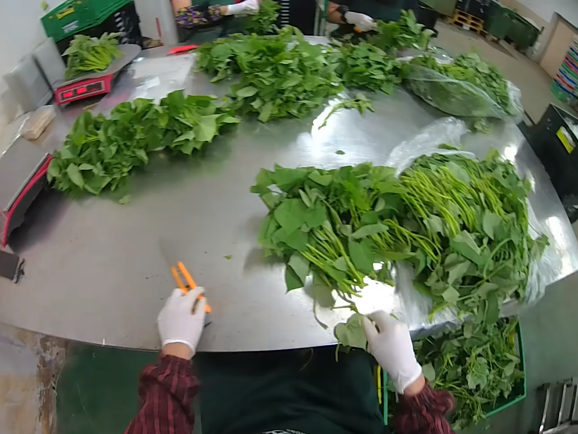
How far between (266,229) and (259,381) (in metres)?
0.31

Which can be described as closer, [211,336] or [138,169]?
[211,336]

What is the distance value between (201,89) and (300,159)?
1.644 feet

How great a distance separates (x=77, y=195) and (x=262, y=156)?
0.55 meters

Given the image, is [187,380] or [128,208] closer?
[187,380]

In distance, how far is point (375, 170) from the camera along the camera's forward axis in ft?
1.93

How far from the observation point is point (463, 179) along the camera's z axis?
1.860 feet

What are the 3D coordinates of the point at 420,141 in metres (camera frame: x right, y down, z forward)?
(0.401, -0.231, 0.757)

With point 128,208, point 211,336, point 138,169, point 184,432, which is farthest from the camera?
point 138,169

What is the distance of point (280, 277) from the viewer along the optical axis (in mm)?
545

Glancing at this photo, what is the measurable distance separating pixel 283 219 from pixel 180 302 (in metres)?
0.24

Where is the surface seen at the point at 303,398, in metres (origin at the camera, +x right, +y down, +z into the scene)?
(0.032, 0.352, 0.455)

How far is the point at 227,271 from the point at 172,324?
167 mm

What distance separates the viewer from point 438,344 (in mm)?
668

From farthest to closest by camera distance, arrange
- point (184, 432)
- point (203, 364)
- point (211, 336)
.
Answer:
point (203, 364) → point (211, 336) → point (184, 432)

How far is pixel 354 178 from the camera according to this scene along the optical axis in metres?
0.54

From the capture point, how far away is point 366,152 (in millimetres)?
750

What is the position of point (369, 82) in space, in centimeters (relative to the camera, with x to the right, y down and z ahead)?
(30.1, -49.8, 91.2)

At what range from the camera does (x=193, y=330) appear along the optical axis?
0.41 metres

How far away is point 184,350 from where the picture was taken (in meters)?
0.39

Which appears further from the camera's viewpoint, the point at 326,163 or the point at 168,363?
the point at 326,163

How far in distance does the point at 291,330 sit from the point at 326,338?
6.9cm

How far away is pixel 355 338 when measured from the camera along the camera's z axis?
1.593 ft
